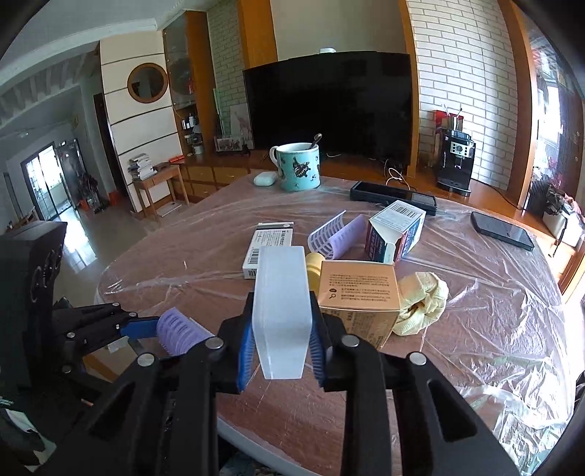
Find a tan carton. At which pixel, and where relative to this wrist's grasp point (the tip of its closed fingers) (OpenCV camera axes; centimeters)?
(357, 297), offset (4.8, -0.3, 1.0)

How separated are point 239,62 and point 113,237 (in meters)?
2.329

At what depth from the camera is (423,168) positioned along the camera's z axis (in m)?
1.315

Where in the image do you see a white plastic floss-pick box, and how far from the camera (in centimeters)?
(282, 304), 9.7 centimeters

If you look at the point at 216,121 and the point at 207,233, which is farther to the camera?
the point at 216,121

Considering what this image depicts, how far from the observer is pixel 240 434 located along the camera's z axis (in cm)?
10.3

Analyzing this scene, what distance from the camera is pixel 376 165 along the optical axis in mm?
1345

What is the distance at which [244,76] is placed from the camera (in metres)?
1.379

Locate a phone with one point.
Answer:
[501,231]

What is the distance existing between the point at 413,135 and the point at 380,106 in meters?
0.257

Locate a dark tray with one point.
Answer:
(393, 196)

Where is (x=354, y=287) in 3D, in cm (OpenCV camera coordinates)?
(5.0, 2.8, 14.6)

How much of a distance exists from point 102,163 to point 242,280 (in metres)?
4.142

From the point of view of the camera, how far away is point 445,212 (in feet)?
1.030

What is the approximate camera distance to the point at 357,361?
6.6cm

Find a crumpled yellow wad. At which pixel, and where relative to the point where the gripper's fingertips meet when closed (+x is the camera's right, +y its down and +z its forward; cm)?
(424, 300), offset (11.0, 0.6, 1.6)

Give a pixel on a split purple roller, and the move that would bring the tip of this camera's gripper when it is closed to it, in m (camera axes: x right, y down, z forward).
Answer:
[336, 238], offset (0.058, -0.045, 0.105)

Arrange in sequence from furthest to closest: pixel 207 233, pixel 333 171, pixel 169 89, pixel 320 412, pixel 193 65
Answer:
1. pixel 169 89
2. pixel 193 65
3. pixel 333 171
4. pixel 207 233
5. pixel 320 412

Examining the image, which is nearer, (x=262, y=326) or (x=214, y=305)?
(x=262, y=326)

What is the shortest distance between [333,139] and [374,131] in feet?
1.003

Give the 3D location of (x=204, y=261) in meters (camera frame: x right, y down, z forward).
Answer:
(-0.100, 0.019, 0.280)

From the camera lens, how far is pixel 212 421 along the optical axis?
4.7 centimetres

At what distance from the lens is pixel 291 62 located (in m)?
1.143
